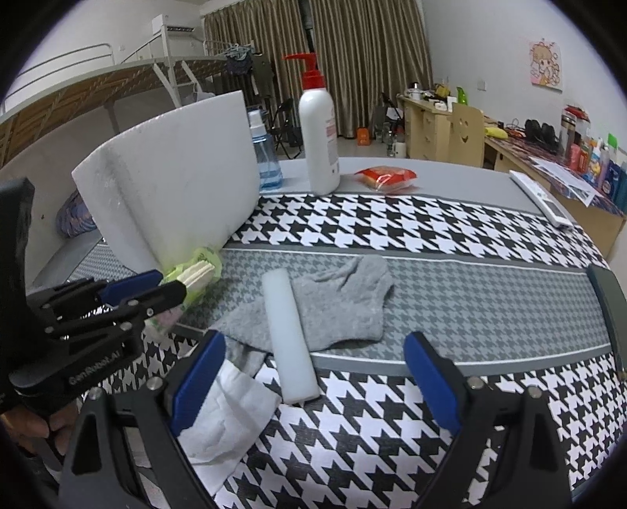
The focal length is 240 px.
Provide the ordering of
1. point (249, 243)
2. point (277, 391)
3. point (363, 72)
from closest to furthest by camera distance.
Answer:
1. point (277, 391)
2. point (249, 243)
3. point (363, 72)

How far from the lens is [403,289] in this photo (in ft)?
0.616

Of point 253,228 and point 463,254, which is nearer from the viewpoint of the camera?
point 463,254

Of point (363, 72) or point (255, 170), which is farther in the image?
point (363, 72)

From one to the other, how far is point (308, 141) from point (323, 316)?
22.0cm

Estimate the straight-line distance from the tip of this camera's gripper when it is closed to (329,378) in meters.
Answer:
0.039

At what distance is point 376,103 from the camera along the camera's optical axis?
112.67 inches

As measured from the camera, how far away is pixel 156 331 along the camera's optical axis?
0.473ft

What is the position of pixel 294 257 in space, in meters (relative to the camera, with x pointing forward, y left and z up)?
(0.233, 0.019, 0.009)

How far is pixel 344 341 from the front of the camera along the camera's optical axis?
16.1 cm

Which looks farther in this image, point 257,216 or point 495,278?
point 257,216

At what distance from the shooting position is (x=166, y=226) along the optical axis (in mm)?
181

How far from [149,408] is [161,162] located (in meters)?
0.185

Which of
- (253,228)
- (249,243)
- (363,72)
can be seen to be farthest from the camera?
(363,72)

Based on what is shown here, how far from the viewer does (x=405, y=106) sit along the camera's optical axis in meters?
2.172

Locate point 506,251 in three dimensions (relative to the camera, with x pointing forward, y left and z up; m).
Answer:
(0.202, -0.212, 0.017)

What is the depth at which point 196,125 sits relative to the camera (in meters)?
0.177

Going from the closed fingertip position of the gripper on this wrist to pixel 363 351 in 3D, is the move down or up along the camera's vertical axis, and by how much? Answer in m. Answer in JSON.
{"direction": "down", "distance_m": 0.021}

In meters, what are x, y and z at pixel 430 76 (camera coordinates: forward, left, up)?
(2.297, -1.646, 2.689)

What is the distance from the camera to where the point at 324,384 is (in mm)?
140

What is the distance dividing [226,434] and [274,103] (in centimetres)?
400.5

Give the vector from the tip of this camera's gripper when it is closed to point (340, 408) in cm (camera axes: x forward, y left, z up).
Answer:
(-0.3, -1.5, -5.0)

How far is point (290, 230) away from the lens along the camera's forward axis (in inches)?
10.64

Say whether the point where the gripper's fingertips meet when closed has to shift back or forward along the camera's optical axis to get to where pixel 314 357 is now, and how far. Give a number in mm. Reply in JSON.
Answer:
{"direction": "forward", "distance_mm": 26}

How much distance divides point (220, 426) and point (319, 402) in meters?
0.062

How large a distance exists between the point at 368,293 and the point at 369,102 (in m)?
3.720

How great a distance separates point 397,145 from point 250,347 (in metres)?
2.763
